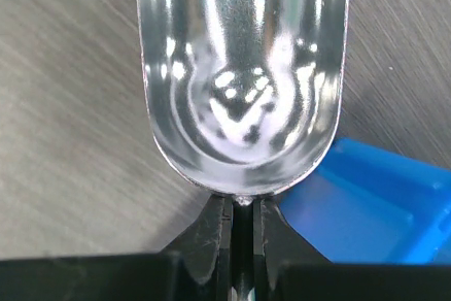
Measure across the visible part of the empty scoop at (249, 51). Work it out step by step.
Real size ≈ 6.2 cm
Opposite edges: (142, 51), (344, 51)
Apparent size = 344 - 142 = 202 px
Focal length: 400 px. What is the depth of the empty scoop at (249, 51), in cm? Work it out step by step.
Distance from the camera = focal length * real size / apparent size = 400 * 6.2 / 202 = 12.3 cm
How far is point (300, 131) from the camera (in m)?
0.130
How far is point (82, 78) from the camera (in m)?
0.199
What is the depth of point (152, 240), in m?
0.236
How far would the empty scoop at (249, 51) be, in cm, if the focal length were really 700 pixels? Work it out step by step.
Distance from the camera = focal length * real size / apparent size = 700 * 6.2 / 202 = 21.5 cm
